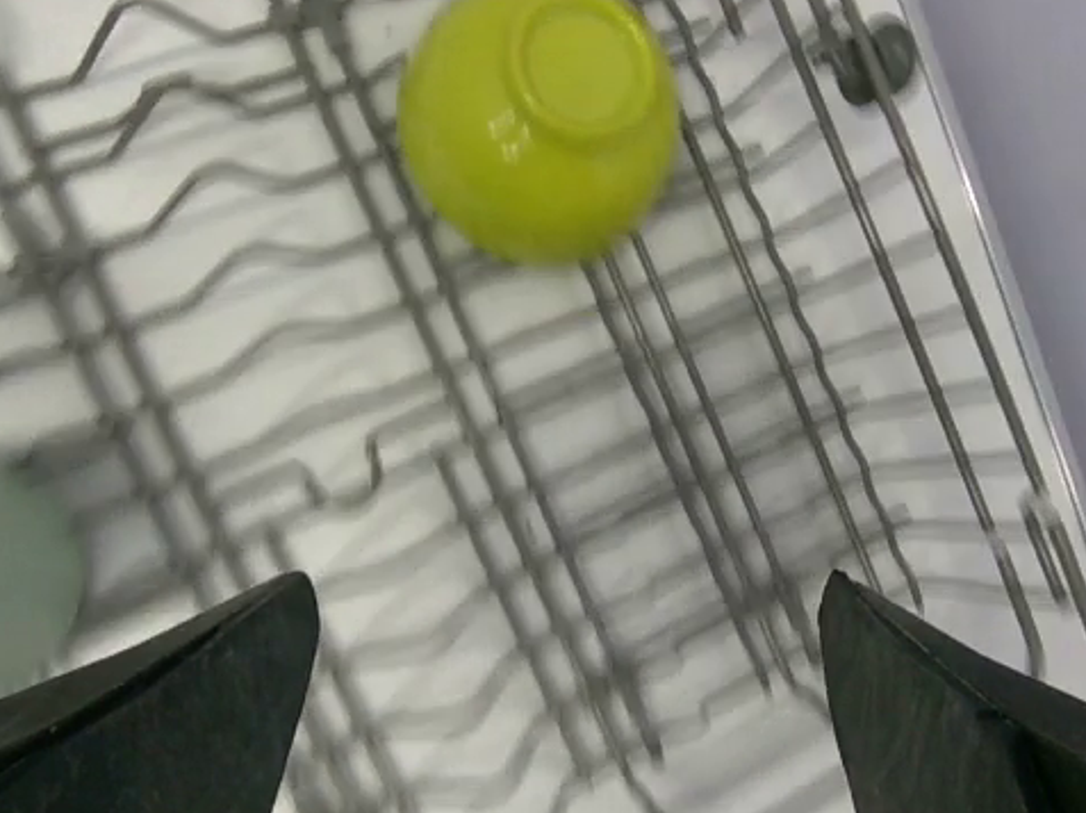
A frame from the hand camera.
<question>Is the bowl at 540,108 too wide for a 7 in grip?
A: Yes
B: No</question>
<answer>B</answer>
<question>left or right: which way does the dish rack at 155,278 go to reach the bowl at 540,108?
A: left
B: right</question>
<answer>B</answer>
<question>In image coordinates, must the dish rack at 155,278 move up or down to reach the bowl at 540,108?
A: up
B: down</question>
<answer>A</answer>
